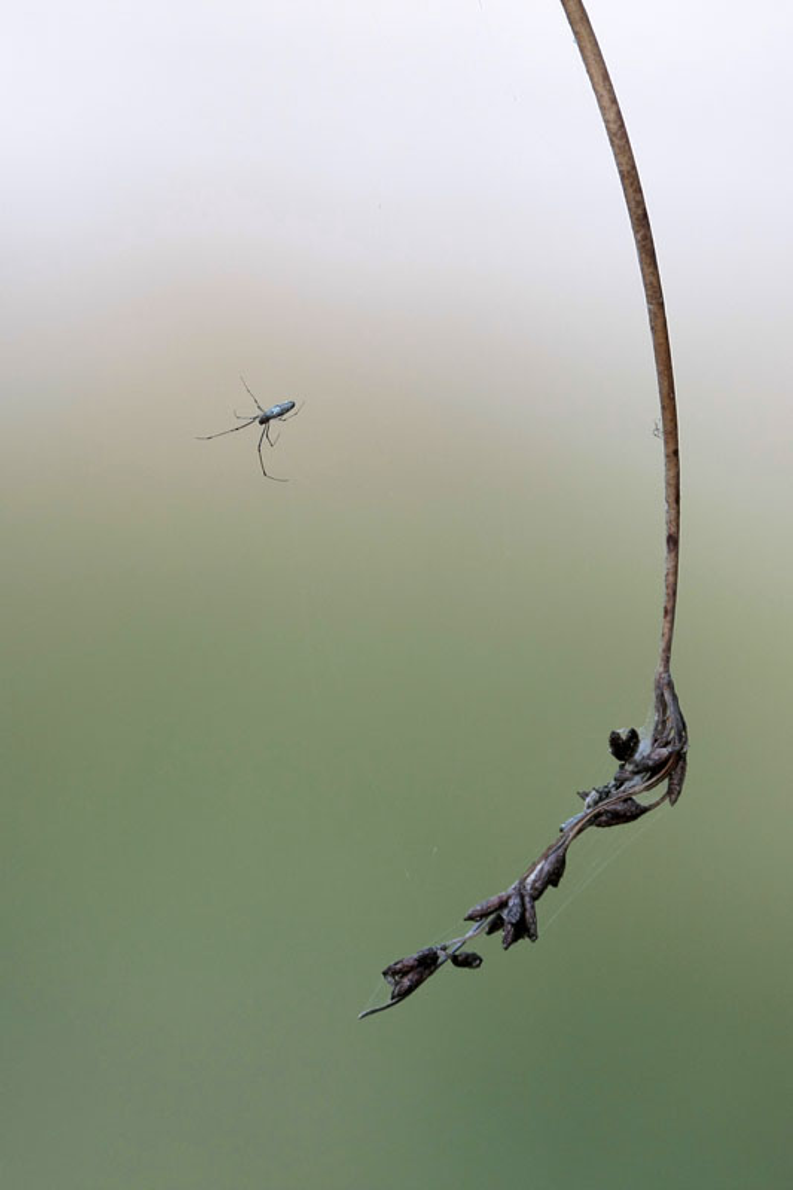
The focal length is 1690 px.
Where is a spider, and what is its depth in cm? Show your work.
Location: (259, 420)
Edge pixels: (200, 441), (292, 400)
Span in the image = sqrt((292 - 200)^2 + (441 - 400)^2) = 101 px
True span: about 1.2 cm
Depth = focal length * true span / span in the image = 1690 * 1.2 / 101 = 20.1 cm
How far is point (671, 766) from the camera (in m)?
0.158
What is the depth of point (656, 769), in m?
0.157
